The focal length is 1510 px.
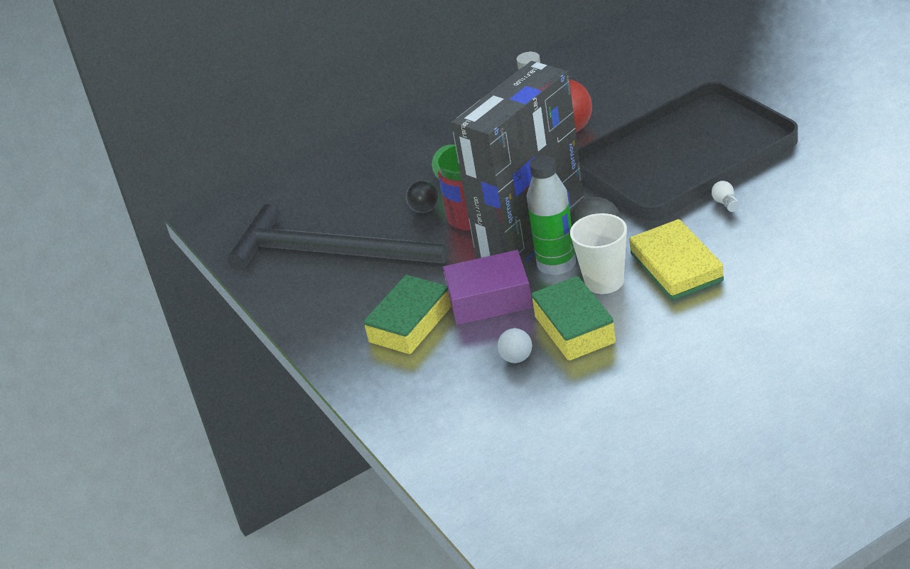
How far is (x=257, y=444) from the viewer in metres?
2.579

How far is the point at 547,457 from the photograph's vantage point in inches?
63.91

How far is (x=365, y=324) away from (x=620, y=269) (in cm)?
31.1

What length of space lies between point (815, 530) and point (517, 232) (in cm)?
55.4

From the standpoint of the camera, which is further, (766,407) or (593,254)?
(593,254)

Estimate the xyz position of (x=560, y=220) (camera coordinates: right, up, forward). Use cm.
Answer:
(12.7, 7.7, 181.9)

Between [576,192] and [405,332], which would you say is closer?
[405,332]

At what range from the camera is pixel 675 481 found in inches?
61.72

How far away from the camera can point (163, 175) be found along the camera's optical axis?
2.230m

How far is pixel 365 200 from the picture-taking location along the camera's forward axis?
205.5cm

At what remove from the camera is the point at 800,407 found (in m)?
1.623

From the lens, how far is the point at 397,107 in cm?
239.9

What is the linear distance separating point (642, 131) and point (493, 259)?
0.364 meters

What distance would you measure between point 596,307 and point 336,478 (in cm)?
109.1

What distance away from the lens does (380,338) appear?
180.0 centimetres

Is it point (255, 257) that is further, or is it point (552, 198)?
point (255, 257)

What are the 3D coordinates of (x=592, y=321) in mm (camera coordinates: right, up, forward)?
(157, -43, 1728)
